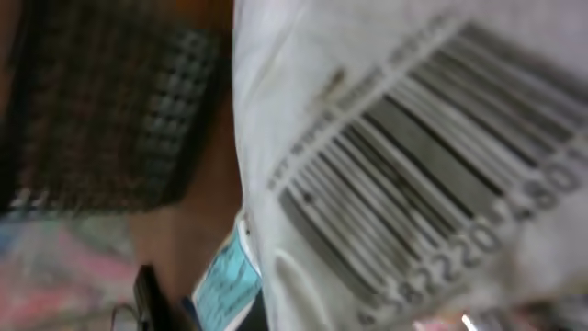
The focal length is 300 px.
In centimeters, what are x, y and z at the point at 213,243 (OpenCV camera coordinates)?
(-11.9, 12.1, 45.7)

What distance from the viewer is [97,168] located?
0.450m

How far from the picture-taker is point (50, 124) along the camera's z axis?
15.20 inches

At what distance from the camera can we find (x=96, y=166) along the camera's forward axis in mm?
447

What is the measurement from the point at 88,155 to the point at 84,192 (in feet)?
0.215

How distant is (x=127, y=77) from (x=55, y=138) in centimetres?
12.4

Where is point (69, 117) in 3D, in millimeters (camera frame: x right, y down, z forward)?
(-296, -62, 394)

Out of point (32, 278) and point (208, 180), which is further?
point (32, 278)

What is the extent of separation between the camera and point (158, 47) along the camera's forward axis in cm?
41.9

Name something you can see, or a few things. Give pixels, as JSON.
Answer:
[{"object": "packet", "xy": [368, 109]}]

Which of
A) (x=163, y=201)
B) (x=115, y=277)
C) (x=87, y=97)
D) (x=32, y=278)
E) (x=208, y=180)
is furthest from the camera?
(x=115, y=277)

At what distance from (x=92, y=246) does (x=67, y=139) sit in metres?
0.693

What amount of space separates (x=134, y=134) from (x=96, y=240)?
68.3cm

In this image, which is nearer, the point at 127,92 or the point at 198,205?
the point at 127,92

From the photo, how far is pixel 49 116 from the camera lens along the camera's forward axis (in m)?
0.380

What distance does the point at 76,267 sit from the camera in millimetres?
931

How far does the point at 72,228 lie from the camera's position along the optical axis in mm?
903

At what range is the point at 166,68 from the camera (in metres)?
0.439
